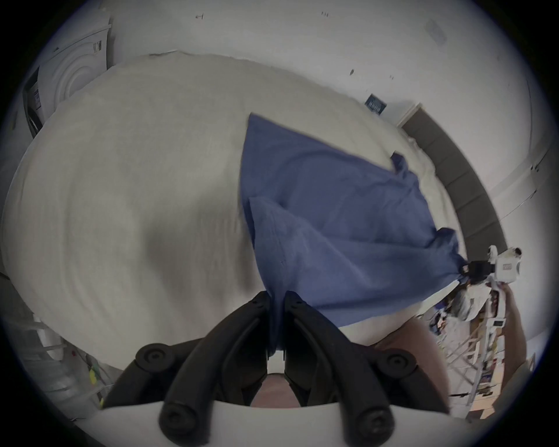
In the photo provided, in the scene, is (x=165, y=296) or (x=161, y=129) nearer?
(x=165, y=296)

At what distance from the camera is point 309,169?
269 mm

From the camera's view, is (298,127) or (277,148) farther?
(298,127)

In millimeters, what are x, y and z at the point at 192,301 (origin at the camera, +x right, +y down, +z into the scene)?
(-86, 76, 138)

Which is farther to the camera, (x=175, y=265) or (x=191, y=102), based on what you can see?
(x=191, y=102)

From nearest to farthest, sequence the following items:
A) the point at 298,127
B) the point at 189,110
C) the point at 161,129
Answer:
the point at 161,129, the point at 189,110, the point at 298,127

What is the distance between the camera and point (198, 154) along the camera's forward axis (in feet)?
0.686

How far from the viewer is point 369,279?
212mm

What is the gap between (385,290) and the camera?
0.710 ft

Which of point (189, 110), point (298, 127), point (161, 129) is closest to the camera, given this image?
point (161, 129)

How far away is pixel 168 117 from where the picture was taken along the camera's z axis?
0.218 meters

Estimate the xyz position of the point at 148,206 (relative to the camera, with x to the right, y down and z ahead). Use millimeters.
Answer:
(-156, -21, 155)

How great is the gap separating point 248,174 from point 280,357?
23.7cm

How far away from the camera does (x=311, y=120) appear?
37.2cm

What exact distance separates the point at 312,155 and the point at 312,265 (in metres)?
0.204

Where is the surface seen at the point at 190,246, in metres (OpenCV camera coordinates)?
(-0.095, 0.024, 0.158)

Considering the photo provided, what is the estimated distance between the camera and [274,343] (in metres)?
0.086

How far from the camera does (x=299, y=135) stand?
30.4 cm

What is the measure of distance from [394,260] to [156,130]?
0.476 m

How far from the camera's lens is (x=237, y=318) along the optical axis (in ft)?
0.240

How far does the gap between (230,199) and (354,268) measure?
186mm

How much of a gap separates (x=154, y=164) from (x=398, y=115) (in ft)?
5.147

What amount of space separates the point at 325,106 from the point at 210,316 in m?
0.657
